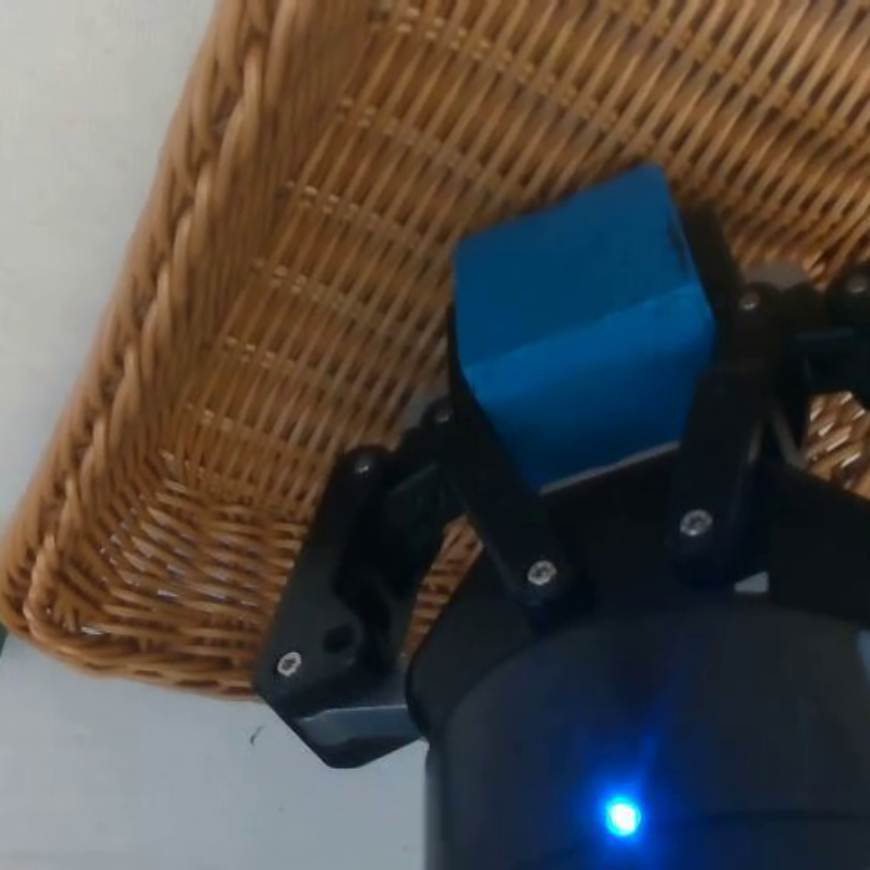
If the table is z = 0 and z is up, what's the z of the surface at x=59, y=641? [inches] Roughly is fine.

around 3 inches

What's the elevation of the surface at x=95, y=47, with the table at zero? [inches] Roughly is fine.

around 0 inches

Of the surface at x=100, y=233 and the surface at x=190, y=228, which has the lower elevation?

the surface at x=100, y=233

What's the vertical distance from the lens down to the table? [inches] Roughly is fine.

around 10 inches

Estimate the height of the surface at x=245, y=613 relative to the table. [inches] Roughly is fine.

around 2 inches

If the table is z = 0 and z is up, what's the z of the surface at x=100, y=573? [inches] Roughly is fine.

around 2 inches

